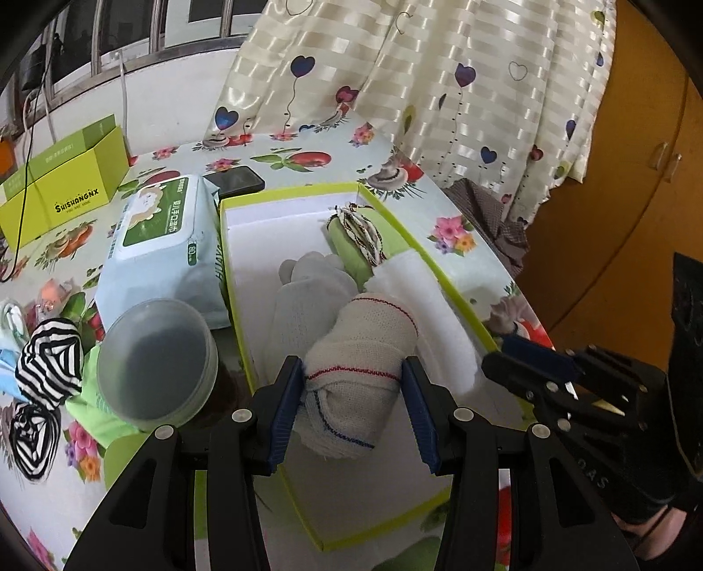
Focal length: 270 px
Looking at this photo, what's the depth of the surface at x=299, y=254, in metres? about 0.237 metres
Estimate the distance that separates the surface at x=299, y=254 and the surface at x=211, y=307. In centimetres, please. about 10.4 centimetres
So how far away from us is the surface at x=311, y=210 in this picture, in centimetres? about 27.8 centimetres
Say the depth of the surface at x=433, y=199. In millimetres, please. about 303 millimetres
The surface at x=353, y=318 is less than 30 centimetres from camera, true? yes
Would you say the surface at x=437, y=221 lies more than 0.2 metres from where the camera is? yes
